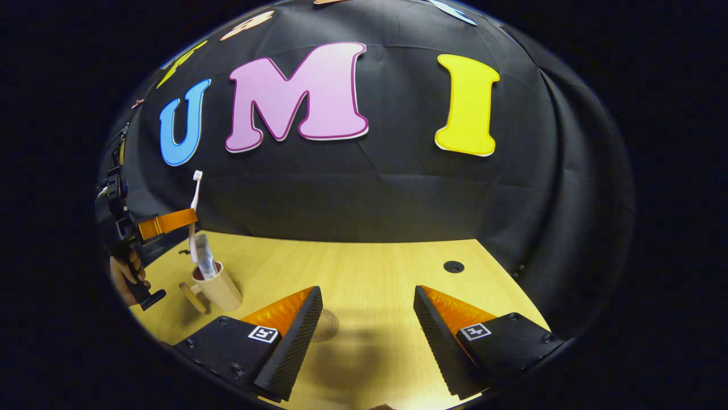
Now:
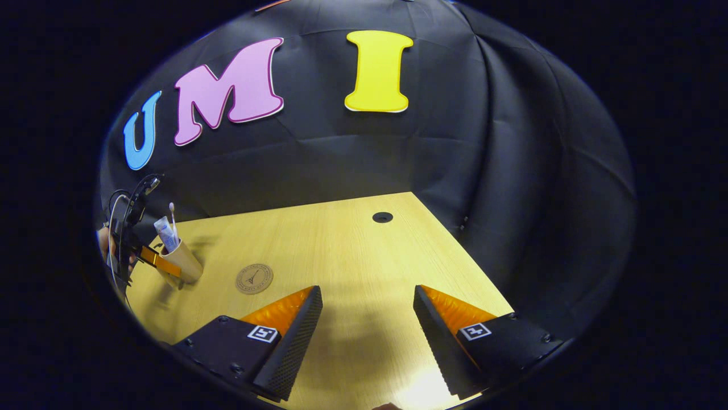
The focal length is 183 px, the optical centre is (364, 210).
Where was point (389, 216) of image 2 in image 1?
[460, 266]
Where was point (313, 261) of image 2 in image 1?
[387, 314]
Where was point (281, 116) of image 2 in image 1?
[364, 141]
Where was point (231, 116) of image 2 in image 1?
[302, 129]
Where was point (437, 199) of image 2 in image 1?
[500, 248]
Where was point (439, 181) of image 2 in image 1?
[505, 230]
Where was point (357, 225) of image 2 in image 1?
[427, 272]
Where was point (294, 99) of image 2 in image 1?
[379, 123]
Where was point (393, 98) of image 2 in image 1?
[482, 139]
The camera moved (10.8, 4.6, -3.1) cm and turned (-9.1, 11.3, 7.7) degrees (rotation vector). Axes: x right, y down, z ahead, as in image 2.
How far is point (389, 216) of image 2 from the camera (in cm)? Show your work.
In image 1: (460, 266)
Lens distortion: too large to triangulate
Estimated depth ≈ 47.7 cm
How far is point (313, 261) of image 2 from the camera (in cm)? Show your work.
In image 1: (387, 314)
Lens distortion: too large to triangulate
Estimated depth ≈ 34.1 cm
